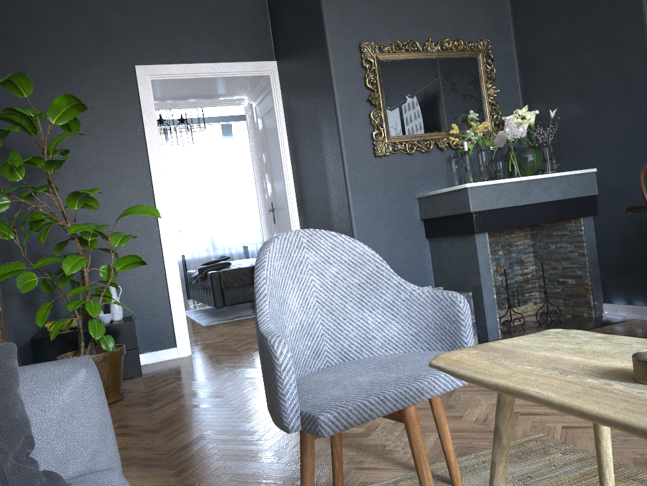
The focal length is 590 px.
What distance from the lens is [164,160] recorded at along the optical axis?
9.06 metres

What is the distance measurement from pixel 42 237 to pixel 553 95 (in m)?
3.41

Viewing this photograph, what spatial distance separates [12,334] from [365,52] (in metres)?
3.18

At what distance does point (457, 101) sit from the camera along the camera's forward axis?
4205mm

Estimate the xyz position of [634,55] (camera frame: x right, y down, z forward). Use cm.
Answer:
(182, -110, 349)

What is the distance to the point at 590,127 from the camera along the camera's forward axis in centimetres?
385

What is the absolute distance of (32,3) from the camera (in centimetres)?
433

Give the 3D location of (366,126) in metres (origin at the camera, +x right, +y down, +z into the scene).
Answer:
(0.29, -0.78, 3.98)

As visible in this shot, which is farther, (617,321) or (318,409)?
(617,321)

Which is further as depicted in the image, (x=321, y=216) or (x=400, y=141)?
(x=321, y=216)

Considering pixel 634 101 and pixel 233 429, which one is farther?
pixel 634 101

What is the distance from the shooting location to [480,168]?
403cm

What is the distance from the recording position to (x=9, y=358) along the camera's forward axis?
1.08 meters

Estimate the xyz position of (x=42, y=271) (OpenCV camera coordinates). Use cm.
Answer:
(-167, 17, 347)

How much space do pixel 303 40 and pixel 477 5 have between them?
50.8 inches

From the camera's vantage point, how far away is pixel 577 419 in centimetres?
211

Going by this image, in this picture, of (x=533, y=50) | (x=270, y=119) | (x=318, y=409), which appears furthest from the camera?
(x=270, y=119)

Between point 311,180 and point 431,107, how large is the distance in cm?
104

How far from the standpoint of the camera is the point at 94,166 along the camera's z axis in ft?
14.5

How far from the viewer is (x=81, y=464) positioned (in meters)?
1.14

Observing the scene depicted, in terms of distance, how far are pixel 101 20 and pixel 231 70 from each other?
1034mm

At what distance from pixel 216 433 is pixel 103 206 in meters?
2.52

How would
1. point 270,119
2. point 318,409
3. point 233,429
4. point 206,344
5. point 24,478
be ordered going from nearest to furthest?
point 24,478 → point 318,409 → point 233,429 → point 206,344 → point 270,119
